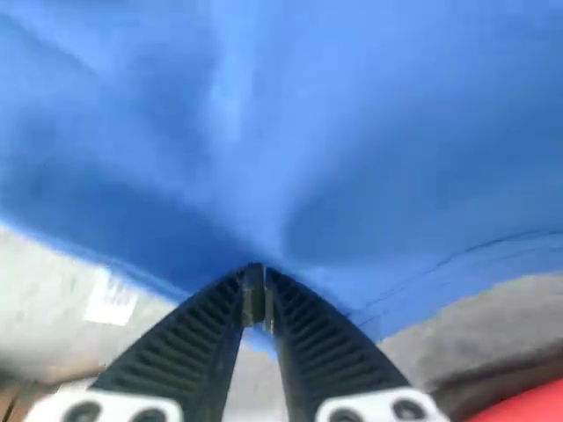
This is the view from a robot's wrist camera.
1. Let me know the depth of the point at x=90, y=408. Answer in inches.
Around 2.8 in.
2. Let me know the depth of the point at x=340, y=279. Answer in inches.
Around 5.8 in.
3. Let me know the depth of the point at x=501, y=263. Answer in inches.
Around 5.3 in.
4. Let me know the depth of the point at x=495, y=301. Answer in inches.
Around 6.1 in.
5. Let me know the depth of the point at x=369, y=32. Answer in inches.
Around 4.0 in.
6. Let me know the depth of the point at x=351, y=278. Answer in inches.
Around 5.7 in.
